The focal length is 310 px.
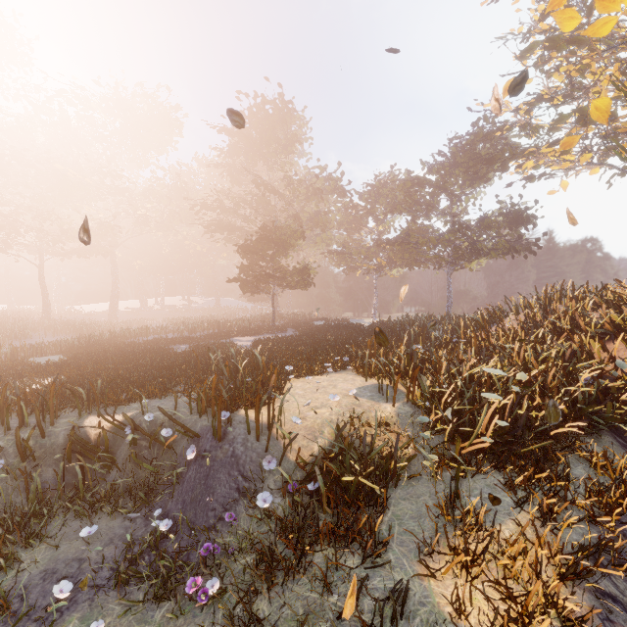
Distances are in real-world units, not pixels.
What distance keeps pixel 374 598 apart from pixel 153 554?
3437 millimetres

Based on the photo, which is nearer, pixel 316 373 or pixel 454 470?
pixel 454 470

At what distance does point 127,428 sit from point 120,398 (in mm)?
2017

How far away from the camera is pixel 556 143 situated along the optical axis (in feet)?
71.7

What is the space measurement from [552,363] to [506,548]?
17.9 ft

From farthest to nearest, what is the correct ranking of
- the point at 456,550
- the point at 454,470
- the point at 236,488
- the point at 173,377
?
the point at 173,377 → the point at 454,470 → the point at 236,488 → the point at 456,550

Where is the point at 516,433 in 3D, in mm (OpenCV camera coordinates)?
(4324, 2553, 6668)

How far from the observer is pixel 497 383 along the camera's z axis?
7.43 meters

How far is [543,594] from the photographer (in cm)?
329

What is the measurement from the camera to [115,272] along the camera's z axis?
50.3 meters

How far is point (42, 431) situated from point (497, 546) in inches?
346

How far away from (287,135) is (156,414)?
38.8m

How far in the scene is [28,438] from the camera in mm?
6340

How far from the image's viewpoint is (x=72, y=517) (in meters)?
5.76

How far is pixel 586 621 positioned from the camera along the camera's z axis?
310 centimetres

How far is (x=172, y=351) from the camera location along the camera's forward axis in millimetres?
17156

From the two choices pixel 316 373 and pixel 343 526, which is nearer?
pixel 343 526

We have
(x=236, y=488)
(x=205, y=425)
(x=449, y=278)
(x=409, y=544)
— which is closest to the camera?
(x=409, y=544)

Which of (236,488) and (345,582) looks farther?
(236,488)

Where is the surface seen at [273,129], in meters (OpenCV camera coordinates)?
(-4.57, -21.15, 36.09)

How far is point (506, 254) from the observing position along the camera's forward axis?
1206 inches

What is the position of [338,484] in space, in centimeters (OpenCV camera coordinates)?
(42, 288, 528)

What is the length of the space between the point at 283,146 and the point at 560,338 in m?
35.7
